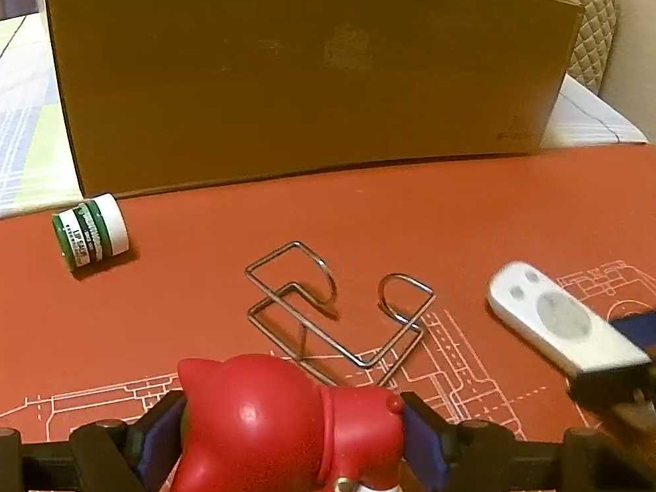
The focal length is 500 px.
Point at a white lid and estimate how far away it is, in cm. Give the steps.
Position in the image: (114, 225)
Edge pixels: (102, 194), (123, 252)
Size in pixels = sqrt((123 - 102)^2 + (252 - 194)^2) = 62 px
True size ≈ 3.0 cm
Depth = focal length * true size / size in pixels = 500 * 3.0 / 62 = 24.2 cm
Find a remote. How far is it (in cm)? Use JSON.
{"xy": [559, 323], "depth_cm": 21.4}
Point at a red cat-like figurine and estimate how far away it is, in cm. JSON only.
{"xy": [280, 436], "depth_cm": 11.8}
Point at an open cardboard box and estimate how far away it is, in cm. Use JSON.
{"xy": [307, 58], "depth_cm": 24.3}
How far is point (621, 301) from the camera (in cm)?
24.7
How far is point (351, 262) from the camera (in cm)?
25.2
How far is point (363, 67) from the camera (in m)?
0.257
